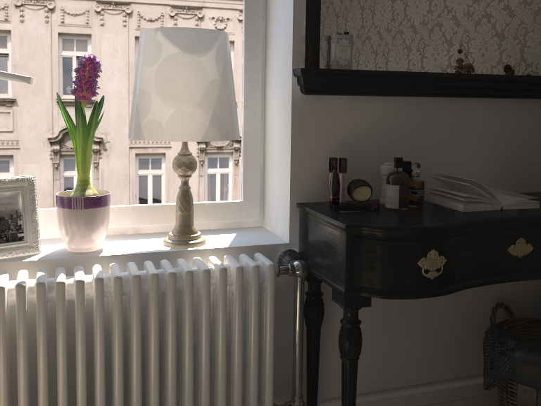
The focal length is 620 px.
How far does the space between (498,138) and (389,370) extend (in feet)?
2.94

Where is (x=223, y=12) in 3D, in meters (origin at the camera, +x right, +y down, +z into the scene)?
(-0.16, -0.64, 2.03)

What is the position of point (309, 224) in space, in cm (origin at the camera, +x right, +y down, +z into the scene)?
(12, 6, 187)

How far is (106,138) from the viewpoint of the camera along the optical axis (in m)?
1.98

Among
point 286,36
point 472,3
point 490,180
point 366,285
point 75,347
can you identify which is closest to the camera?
point 366,285

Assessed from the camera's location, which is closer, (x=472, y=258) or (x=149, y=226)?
(x=472, y=258)

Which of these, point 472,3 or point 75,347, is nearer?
point 75,347

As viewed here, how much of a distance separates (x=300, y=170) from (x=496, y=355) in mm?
867

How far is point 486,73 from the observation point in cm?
210

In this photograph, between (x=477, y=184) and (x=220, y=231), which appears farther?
(x=220, y=231)

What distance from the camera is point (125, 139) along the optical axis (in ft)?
6.55

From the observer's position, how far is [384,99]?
6.55ft

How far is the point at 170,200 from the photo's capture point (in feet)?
6.83

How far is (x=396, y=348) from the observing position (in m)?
2.16

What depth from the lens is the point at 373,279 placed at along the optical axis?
1.64 m

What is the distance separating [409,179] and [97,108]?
961 mm

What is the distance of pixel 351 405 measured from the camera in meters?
1.75

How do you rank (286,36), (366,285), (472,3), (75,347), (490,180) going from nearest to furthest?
(366,285)
(75,347)
(286,36)
(472,3)
(490,180)

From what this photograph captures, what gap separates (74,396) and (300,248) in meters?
0.79

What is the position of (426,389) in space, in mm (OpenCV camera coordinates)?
(546, 649, 2207)

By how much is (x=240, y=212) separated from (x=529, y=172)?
1061 mm

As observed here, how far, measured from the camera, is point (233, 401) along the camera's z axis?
182cm

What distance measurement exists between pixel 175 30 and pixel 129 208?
627 millimetres
